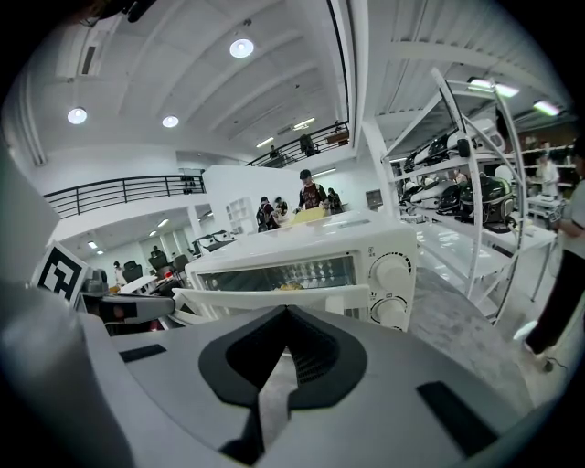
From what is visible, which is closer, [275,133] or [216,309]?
[216,309]

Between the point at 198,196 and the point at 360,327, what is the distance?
6089 mm

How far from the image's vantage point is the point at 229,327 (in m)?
0.073

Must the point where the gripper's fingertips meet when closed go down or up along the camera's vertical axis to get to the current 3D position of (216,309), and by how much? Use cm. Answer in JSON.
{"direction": "down", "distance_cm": 12.1}

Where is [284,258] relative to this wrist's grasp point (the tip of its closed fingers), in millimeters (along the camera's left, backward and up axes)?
(-2, -79, 24)

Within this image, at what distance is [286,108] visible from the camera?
375.7 cm

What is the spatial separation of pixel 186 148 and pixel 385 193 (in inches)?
253.74

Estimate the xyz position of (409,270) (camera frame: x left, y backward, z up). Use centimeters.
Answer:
(-15.1, -13.5, -4.1)

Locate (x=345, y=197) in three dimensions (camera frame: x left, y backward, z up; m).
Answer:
(-2.280, -5.075, 1.527)

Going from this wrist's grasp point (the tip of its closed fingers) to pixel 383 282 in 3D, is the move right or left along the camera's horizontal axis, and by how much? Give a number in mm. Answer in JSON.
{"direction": "right", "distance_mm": 121}

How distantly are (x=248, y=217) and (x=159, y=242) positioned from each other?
13.085 feet

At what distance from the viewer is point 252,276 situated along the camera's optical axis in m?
0.450

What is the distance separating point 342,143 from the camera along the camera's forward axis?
4.269 metres

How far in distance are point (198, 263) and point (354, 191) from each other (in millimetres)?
5667

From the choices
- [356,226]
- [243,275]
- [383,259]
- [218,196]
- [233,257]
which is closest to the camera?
[383,259]

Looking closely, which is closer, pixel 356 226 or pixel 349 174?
pixel 356 226

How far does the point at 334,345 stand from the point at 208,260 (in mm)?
260

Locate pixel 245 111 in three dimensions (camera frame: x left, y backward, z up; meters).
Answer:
(1.460, -3.638, 4.317)

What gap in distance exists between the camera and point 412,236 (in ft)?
0.416

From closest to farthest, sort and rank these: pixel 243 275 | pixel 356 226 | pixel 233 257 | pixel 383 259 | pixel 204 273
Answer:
1. pixel 383 259
2. pixel 356 226
3. pixel 233 257
4. pixel 204 273
5. pixel 243 275

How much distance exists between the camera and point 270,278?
498 millimetres

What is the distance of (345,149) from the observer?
13.936 feet

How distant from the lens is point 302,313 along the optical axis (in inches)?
3.66

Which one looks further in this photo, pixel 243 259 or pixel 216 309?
pixel 216 309

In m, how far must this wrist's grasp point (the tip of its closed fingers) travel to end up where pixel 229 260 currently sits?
0.146

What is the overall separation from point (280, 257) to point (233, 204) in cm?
476.0

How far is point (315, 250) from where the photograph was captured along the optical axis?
17.0cm
